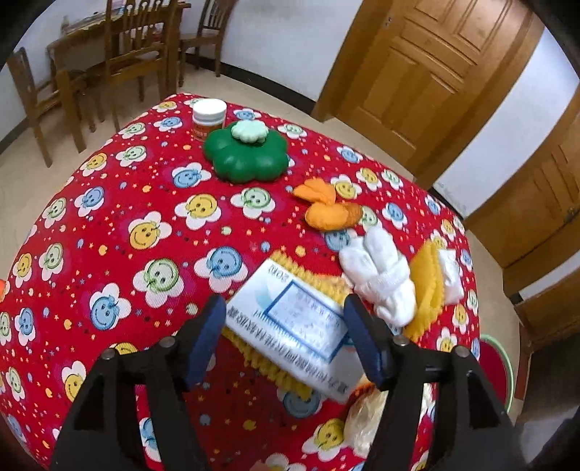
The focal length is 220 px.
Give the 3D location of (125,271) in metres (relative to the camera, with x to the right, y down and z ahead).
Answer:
(-0.127, 0.025, 0.141)

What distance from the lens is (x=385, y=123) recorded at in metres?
1.35

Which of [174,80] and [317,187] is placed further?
[174,80]

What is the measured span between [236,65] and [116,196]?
1.94 meters

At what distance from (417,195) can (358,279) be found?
0.22 m

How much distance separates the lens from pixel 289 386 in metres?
0.12

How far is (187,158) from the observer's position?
21.6cm

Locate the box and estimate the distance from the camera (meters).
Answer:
(290, 322), 0.117 meters

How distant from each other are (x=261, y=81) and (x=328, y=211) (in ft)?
5.84

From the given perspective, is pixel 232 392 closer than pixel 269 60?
Yes

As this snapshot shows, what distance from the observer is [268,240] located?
19.1cm

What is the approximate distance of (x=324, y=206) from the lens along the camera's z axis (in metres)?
0.20

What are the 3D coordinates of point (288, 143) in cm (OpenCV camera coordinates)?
(0.1, -12.5, 27.1)

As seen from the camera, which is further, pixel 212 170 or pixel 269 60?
pixel 269 60

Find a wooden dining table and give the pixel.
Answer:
[83,37]

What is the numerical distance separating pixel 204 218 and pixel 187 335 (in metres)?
0.13

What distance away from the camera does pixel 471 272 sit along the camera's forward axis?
25.8 cm

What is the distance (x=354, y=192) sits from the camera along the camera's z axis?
255 millimetres

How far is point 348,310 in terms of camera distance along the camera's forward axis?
107 millimetres
